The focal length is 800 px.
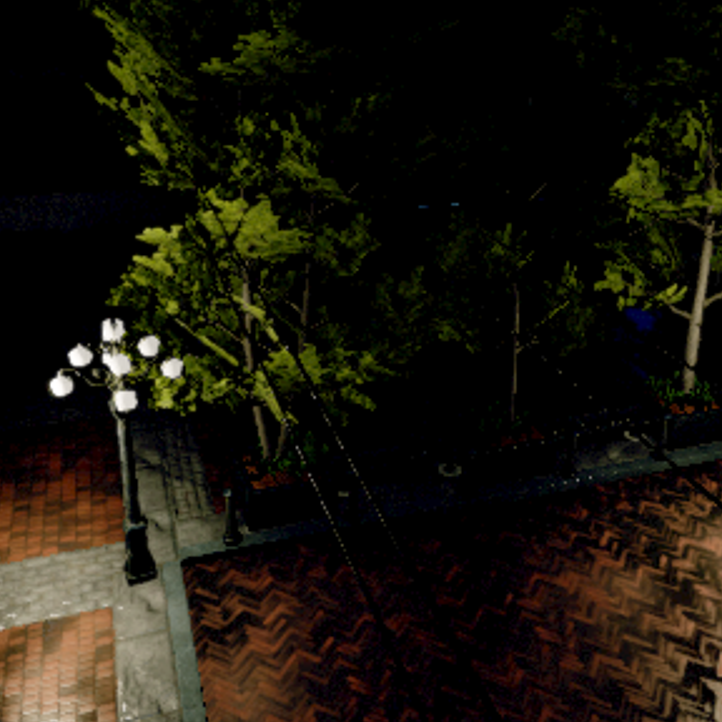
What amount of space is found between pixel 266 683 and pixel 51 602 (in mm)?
3087

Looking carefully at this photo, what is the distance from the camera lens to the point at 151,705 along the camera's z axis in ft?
30.3

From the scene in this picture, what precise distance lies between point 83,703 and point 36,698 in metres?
0.55

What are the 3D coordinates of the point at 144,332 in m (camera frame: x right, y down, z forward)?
(-2.73, -0.39, 10.36)

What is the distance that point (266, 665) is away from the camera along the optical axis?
9.90m

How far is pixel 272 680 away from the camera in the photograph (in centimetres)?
970

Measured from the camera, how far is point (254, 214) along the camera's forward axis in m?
9.04

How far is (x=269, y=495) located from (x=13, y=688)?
3823 mm

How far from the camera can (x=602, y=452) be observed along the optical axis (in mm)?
13896

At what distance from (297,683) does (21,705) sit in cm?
301

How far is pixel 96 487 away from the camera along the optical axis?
1295 cm

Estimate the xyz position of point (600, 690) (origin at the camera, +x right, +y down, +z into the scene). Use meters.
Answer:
(2.83, 3.85, 9.53)

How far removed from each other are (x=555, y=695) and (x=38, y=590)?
6644 millimetres

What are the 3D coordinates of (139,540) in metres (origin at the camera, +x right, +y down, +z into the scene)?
(-2.85, 2.30, 10.76)

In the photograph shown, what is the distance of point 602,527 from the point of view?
1226 cm

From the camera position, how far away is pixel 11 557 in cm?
1146

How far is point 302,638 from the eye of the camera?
33.8 ft
